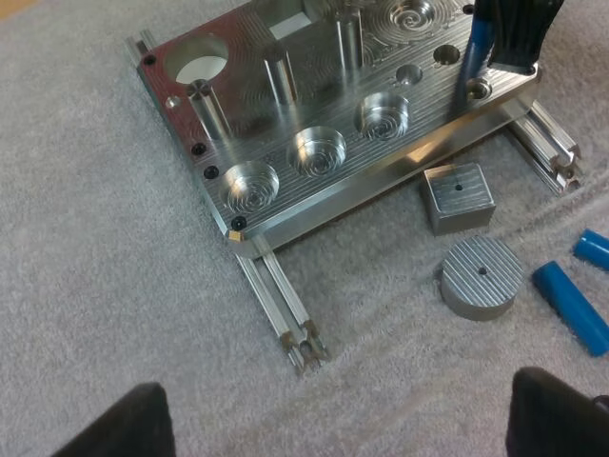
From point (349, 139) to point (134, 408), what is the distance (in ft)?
1.074

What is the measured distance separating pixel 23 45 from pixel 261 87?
0.278 m

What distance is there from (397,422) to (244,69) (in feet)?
0.881

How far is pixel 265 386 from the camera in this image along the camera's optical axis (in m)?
0.385

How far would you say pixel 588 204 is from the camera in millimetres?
413

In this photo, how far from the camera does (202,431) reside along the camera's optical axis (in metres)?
0.378

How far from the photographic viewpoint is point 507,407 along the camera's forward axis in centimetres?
36.4

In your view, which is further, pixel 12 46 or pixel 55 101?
pixel 12 46

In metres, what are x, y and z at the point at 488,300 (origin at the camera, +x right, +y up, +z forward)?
(0.108, -0.038, 0.365)

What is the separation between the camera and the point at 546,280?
1.246 ft

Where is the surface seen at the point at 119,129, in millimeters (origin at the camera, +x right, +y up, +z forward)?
(-166, 92, 491)

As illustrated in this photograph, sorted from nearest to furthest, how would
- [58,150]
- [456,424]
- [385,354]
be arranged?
[456,424], [385,354], [58,150]

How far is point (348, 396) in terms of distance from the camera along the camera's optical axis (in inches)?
14.80

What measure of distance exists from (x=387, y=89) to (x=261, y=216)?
0.128 m

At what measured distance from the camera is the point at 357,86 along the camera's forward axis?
0.410m

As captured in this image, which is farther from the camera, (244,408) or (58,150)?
(58,150)

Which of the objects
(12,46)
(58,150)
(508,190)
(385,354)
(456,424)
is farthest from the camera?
(12,46)

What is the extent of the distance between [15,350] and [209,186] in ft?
0.609

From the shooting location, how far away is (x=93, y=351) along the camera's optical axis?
41.0 cm

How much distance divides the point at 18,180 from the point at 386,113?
307 mm

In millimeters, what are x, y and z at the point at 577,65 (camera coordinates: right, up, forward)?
(208, 139, 466)

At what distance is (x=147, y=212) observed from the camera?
1.487 ft

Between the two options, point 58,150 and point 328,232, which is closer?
point 328,232
